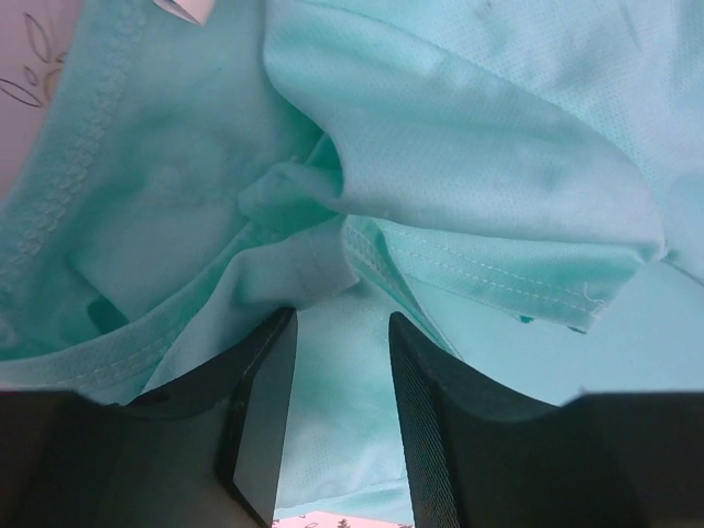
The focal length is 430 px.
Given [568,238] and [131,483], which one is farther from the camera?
[568,238]

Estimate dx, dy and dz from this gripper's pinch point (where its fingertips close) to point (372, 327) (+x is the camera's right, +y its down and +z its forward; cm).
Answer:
(1.3, 0.5, 2.2)

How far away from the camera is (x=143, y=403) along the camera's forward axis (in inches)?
2.77

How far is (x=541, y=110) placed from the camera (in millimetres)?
135

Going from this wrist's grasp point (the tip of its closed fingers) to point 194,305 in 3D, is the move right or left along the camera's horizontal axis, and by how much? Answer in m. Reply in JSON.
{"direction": "left", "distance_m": 0.047}

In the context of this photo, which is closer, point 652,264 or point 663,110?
point 663,110

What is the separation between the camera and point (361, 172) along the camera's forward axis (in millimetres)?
93

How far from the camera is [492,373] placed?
209 millimetres

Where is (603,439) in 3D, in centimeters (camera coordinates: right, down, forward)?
(1.9, 1.3, 3.1)

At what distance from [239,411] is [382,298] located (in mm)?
98

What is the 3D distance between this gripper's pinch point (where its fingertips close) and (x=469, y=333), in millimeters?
73

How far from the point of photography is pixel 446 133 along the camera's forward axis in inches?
4.12

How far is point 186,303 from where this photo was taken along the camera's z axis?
0.454ft

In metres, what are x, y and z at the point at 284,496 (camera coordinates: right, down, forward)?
(-0.023, 0.090, 0.169)

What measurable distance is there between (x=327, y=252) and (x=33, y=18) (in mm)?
95

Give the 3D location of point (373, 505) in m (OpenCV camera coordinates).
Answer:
(0.015, 0.117, 0.212)

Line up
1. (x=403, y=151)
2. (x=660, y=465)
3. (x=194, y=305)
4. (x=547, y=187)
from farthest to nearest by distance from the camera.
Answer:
(x=194, y=305) → (x=547, y=187) → (x=403, y=151) → (x=660, y=465)

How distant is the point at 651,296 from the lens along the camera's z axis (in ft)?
0.72

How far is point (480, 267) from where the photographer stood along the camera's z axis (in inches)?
6.55

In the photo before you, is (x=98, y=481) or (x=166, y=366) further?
(x=166, y=366)

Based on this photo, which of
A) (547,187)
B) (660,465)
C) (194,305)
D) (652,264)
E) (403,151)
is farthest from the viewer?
(652,264)

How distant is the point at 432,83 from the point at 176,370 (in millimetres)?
116

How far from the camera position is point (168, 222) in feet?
0.44

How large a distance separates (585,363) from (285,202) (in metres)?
0.19

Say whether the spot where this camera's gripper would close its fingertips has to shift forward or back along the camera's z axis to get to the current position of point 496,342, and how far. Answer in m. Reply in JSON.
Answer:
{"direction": "forward", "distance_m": 0.051}

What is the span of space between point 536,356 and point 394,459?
86 millimetres

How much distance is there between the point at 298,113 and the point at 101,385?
0.322 feet
